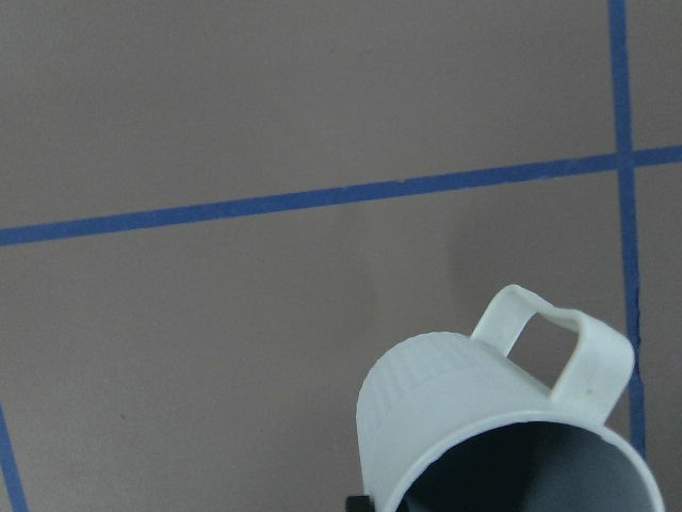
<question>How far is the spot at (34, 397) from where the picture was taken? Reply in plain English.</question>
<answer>The estimated depth of the spot at (34, 397) from the camera is 305 mm.</answer>
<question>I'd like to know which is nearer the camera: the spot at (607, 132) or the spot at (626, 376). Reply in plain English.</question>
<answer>Of the spot at (607, 132) and the spot at (626, 376), the one in front from the camera's view is the spot at (626, 376).</answer>
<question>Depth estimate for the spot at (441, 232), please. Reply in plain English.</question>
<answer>The range from the camera to the spot at (441, 232) is 293 mm.</answer>
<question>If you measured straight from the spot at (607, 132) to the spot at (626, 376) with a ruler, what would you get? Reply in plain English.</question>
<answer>The distance of the spot at (607, 132) from the spot at (626, 376) is about 173 mm.</answer>
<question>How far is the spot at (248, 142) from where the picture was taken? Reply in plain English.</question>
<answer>In camera coordinates, the spot at (248, 142) has a depth of 284 mm.</answer>
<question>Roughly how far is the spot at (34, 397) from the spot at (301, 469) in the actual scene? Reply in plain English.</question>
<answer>The distance from the spot at (34, 397) to the spot at (301, 469) is 171 mm.</answer>
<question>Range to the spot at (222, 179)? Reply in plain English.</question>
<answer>Relative to the camera, the spot at (222, 179) sits at a depth of 287 mm.</answer>
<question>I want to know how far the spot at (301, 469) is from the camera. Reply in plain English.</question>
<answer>From where the picture was taken, the spot at (301, 469) is about 314 mm away.</answer>
